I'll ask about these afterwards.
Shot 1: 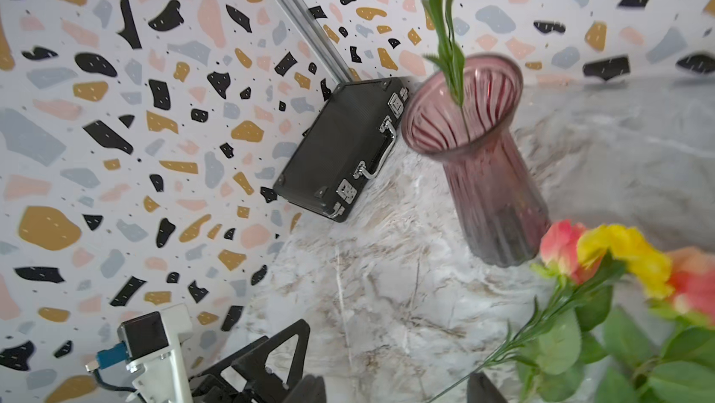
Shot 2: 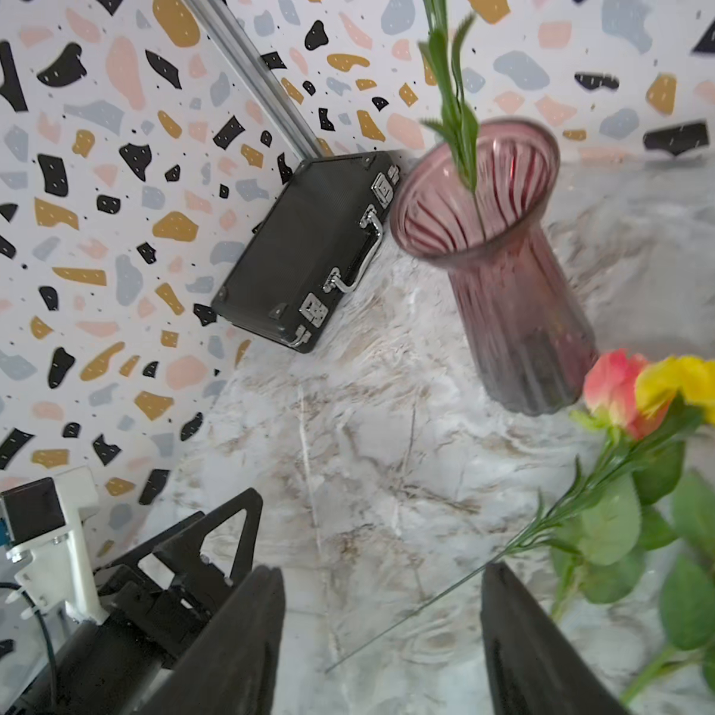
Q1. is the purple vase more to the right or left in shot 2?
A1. Right

